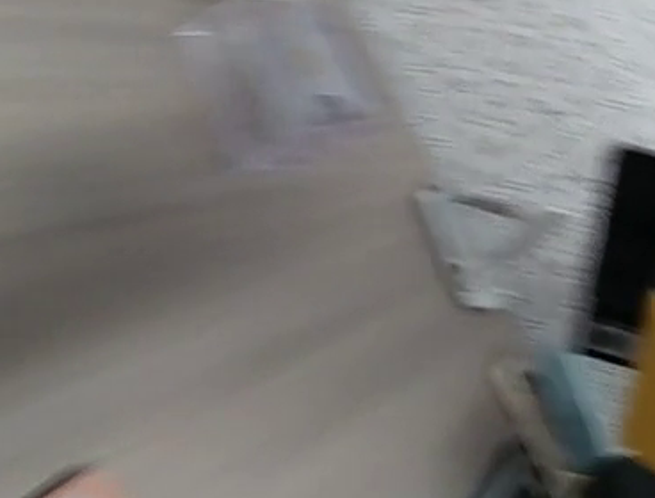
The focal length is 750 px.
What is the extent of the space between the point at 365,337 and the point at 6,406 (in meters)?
0.28

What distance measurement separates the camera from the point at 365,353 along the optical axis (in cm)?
49.2

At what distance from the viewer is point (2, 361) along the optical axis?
0.901 ft

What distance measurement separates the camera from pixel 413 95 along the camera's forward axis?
78.4 centimetres

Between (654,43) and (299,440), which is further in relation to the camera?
(654,43)

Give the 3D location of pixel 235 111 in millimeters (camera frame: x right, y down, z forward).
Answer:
(-65, -93, 499)

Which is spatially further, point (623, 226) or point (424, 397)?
point (424, 397)

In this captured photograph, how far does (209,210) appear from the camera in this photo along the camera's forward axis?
0.43 m

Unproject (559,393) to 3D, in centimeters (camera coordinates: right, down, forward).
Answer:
(20.1, 12.6, 62.1)

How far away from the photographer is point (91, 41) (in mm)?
406

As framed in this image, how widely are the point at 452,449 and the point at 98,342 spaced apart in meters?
0.30

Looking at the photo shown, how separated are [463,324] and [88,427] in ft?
1.34

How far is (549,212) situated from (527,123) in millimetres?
94

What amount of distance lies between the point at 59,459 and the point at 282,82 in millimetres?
369

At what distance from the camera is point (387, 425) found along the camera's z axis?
47.1cm

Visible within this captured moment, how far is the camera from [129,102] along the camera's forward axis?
41.2 cm

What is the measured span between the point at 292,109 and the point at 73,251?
27.3 cm

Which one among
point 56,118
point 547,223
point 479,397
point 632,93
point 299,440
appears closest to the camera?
point 56,118

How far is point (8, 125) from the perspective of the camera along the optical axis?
0.33 meters

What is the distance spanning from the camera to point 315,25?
679 mm

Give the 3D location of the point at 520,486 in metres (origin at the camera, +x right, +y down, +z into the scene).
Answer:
(0.155, 0.194, 0.576)

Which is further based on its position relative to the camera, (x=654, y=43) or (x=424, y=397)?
(x=654, y=43)

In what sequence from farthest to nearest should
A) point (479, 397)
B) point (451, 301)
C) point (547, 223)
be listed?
1. point (547, 223)
2. point (451, 301)
3. point (479, 397)
